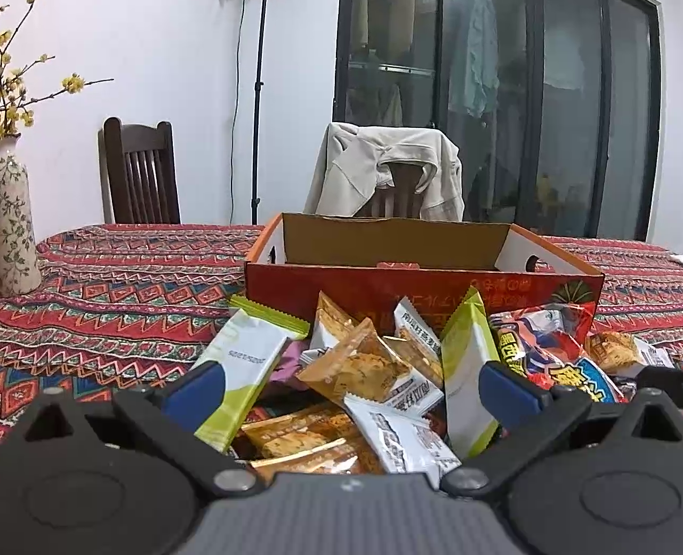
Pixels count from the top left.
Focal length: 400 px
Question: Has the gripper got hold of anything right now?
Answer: No, its jaws are wide open and it doesn't appear to be holding anything.

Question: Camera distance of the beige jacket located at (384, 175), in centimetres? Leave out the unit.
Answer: 137.0

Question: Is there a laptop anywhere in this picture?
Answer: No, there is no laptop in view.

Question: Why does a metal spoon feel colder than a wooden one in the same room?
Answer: Metal conducts heat away from your hand faster than wood does, so it feels colder even at the same temperature.

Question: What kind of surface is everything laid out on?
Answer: Everything is on a table covered with a colourful, mostly red patterned tablecloth.

